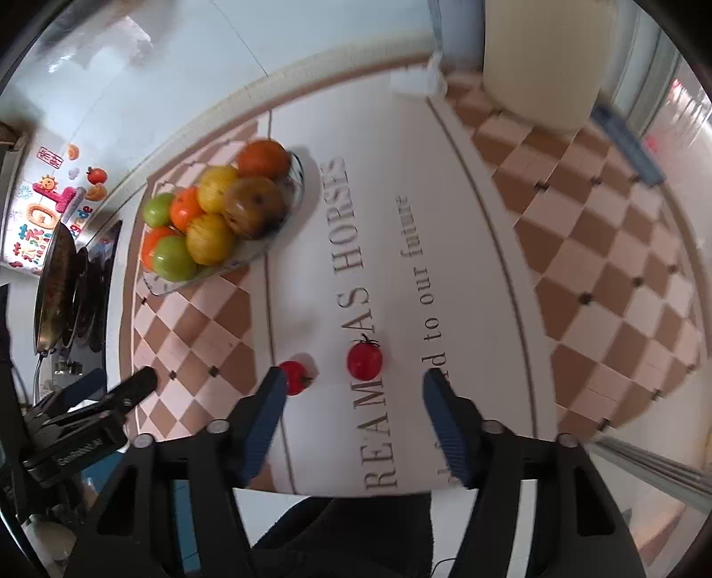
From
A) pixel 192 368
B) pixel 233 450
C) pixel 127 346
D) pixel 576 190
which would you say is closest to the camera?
pixel 233 450

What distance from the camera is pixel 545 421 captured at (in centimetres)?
17.2

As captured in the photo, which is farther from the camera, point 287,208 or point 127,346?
point 127,346

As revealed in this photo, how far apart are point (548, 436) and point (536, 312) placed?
0.355 feet

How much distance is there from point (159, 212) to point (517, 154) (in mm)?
444

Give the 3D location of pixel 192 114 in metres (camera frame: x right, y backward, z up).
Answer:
(-0.288, -0.340, 0.335)

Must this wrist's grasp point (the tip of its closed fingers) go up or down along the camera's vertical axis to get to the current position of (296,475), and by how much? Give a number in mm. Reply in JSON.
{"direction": "down", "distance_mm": 129}

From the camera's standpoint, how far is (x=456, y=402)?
0.087 m

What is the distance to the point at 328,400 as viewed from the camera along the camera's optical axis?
22.8cm

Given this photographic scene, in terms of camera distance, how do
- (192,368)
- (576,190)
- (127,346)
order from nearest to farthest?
(576,190) < (192,368) < (127,346)

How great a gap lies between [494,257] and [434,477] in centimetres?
19.5

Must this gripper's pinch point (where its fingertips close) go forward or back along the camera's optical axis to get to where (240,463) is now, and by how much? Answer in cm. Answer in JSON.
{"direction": "back", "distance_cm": 6.6}

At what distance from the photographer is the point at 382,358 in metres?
0.211

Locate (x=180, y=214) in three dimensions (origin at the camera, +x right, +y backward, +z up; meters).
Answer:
(-0.213, -0.275, 0.106)

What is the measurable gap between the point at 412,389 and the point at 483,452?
0.147 metres

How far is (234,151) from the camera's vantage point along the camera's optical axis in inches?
13.66

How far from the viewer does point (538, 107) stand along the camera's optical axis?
19.6 cm

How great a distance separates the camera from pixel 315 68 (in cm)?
31.4

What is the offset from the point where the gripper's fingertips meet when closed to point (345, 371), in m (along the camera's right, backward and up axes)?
(-0.009, -0.100, -0.023)

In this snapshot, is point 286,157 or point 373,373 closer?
point 373,373

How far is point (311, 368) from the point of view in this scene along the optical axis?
0.239 meters

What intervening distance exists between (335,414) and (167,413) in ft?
0.805

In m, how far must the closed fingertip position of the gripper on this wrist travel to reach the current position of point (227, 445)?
0.073

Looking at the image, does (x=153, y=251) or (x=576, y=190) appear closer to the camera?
(x=576, y=190)

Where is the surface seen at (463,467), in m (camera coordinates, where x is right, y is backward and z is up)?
(0.032, -0.066, -0.049)

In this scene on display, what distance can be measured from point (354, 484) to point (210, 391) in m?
0.183

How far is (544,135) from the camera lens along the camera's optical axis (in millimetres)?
219
